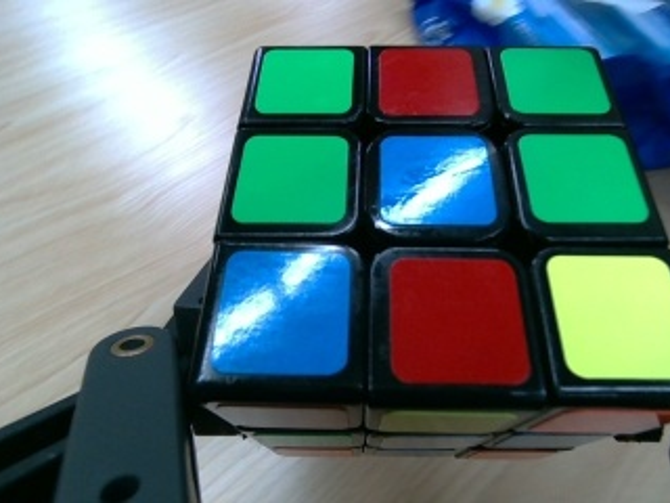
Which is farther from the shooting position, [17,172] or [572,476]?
[17,172]

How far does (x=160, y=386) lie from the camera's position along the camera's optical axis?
0.067 m

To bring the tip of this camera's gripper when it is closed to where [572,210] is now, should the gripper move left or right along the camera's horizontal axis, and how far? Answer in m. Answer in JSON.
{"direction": "right", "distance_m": 0.021}

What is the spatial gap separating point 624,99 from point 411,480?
0.557 ft

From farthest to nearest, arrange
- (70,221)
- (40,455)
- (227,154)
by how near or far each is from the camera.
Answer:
(227,154) → (70,221) → (40,455)

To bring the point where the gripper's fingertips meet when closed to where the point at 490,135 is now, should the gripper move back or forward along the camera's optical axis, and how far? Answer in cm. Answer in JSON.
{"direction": "back", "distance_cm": 2.9}

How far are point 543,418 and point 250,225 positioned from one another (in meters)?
0.051

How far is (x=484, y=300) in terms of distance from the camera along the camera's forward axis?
0.205 ft

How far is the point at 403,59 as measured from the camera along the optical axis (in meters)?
0.087

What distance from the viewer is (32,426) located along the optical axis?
0.073 meters

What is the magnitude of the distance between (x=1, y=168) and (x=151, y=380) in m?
0.213

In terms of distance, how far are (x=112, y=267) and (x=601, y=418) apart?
177mm

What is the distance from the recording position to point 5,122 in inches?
9.73

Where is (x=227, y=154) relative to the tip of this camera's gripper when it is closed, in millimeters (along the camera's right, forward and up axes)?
(-68, 111, 49)

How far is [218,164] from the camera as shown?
0.217 metres

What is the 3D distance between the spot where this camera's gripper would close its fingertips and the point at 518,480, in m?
0.076

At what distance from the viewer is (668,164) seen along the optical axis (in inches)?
7.56

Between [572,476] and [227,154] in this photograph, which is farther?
[227,154]

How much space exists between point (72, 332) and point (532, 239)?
16.2cm

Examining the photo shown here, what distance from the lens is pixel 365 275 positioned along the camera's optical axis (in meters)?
0.066

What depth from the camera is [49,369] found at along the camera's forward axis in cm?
15.9

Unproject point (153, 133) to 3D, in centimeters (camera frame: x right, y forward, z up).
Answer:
(-9.1, 23.4, 6.0)

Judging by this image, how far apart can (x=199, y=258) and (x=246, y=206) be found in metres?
0.118

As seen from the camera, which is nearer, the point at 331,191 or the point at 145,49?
the point at 331,191

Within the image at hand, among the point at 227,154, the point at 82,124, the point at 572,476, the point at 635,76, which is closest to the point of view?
the point at 572,476

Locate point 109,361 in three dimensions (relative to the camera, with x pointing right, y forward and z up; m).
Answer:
(-0.035, 0.073, -0.017)

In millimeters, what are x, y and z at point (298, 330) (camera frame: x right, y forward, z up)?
(-5, 62, -11)
